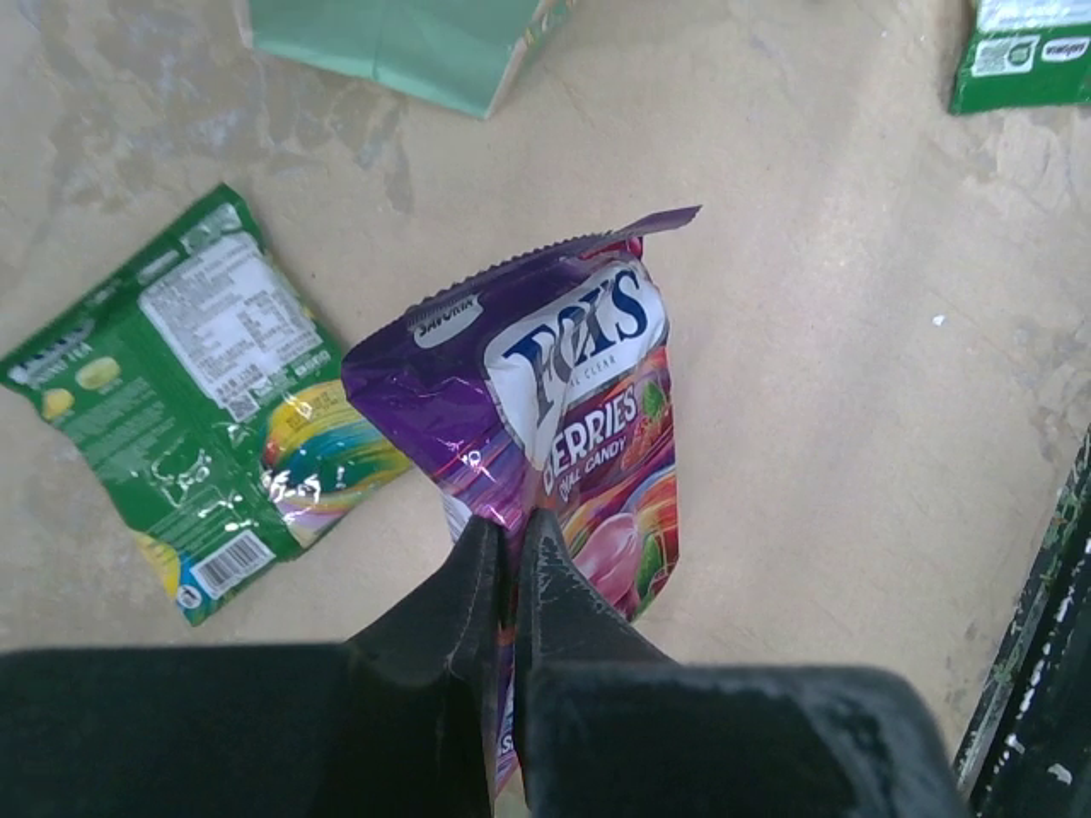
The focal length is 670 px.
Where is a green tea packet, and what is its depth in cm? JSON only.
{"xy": [191, 374], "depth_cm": 29.2}
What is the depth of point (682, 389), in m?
0.33
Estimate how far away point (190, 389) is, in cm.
29.3
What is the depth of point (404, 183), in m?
0.32
